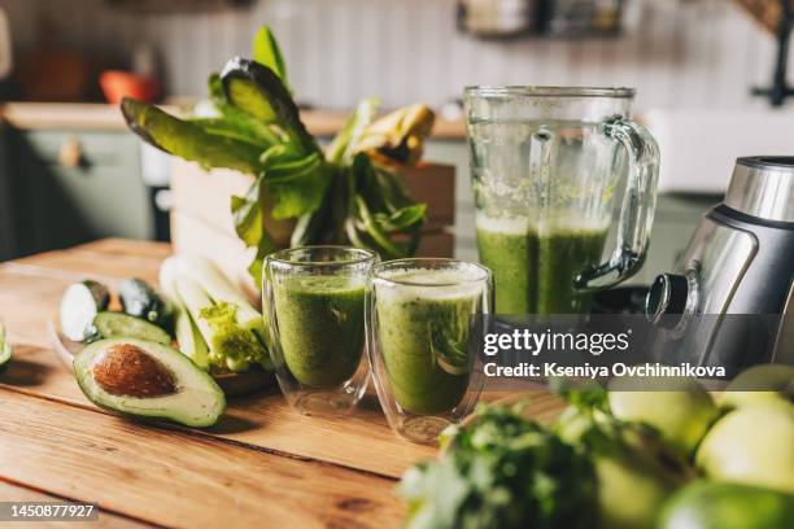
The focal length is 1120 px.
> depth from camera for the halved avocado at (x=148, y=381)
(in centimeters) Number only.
77
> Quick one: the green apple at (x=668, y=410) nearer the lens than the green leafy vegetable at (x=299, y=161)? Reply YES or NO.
YES
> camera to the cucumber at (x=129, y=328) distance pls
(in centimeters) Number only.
87
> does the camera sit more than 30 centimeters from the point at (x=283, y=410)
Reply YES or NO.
YES
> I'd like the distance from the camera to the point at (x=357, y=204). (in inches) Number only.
37
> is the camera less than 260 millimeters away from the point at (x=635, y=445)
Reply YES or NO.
NO
